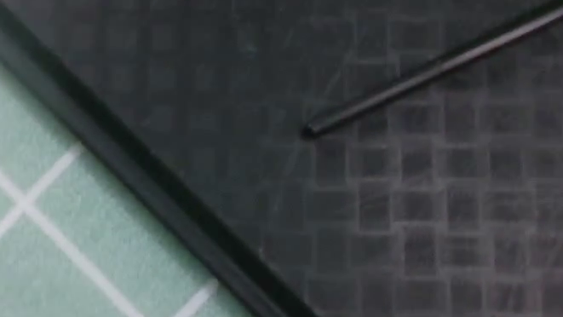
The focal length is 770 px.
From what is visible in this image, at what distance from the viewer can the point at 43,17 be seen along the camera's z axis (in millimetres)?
199

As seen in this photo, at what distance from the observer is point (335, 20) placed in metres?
0.202

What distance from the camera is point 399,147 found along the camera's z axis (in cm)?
19.7

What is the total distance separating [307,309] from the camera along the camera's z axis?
188 mm

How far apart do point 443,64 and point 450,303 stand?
0.060 meters

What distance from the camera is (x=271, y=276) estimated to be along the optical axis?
189mm

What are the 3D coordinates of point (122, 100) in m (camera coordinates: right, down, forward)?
(-0.041, -0.015, 0.196)

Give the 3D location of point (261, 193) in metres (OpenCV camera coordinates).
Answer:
(-0.005, 0.009, 0.193)

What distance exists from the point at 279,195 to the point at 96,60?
0.192ft

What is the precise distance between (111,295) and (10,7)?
79mm

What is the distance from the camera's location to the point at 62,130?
0.642 feet

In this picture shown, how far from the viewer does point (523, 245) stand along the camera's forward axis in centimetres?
19.4

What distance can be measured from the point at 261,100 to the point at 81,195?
5.2cm

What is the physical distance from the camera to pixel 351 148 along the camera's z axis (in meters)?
0.196

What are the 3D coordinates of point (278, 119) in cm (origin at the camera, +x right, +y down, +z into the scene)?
(-0.1, -1.0, 19.7)

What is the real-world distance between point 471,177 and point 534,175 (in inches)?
0.60

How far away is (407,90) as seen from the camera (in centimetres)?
19.9
